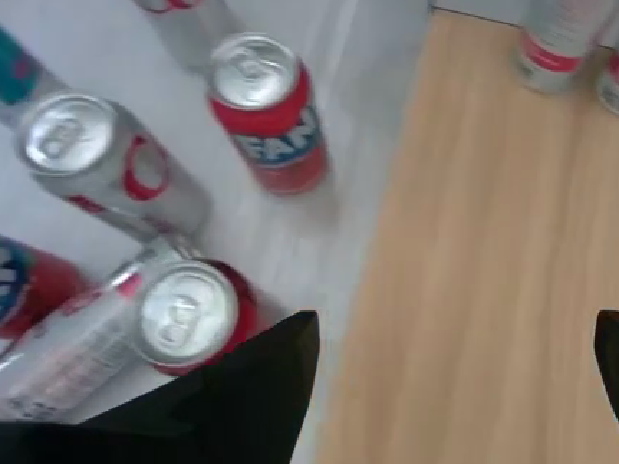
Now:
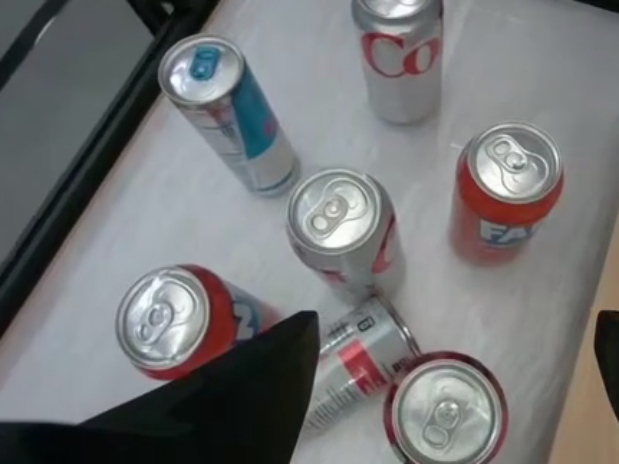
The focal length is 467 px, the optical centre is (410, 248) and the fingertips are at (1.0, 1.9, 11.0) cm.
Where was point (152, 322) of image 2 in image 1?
out of view
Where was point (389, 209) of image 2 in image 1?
[135, 130]
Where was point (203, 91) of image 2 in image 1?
out of view
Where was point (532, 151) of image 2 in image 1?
[271, 61]
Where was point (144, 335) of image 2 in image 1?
out of view
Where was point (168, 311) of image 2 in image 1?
out of view
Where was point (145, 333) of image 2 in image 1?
out of view
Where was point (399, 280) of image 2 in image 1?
[203, 218]
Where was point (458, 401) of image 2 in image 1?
[195, 300]
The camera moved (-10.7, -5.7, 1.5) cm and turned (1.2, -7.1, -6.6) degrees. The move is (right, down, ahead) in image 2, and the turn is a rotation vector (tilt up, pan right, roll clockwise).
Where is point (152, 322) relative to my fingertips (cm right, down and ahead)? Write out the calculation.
Match in image 1: out of view, so can't triangulate
Depth ≈ 24.8 cm
Right of the camera = (x − centre x) × depth ÷ focal length = (152 − 410) × 24.8 ÷ 467 = -13.7 cm
Down from the camera = (y − centre y) × depth ÷ focal length = (322 − 248) × 24.8 ÷ 467 = 3.9 cm
Offset = (right, down, depth) − fingertips = (-13.7, 3.9, 24.8) − (1.0, 1.9, 11.0) = (-14.7, 2.0, 13.8) cm
If I closed now, would that point be between the fingertips? no
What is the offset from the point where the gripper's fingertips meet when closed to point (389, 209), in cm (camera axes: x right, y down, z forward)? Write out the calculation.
Match in image 1: (135, 130)
Lens distortion: small
With the camera's turn undone = (135, 130) rotated by (-1.2, 7.1, 6.6) degrees = (223, 121)
Disparity in x = 223 − 389 = -166 px
Pixels from centre = 223 − 410 = -187 px
Depth = (focal length × move right − pixels from centre × move ahead) ÷ disparity = (467 × (-10.7) − (-187) × 1.5) ÷ (-166) = (-4996.9 − (-280.5)) ÷ (-166) = -4716.4 ÷ (-166) = 28.4 cm
Right of the camera = (x − centre x) × depth ÷ focal length = (389 − 410) × 28.4 ÷ 467 = -1.3 cm
Down from the camera = (y − centre y) × depth ÷ focal length = (209 − 248) × 28.4 ÷ 467 = -2.4 cm
Offset = (right, down, depth) − fingertips = (-1.3, -2.4, 28.4) − (1.0, 1.9, 11.0) = (-2.3, -4.3, 17.4) cm
If I closed now, would that point be between the fingertips? no
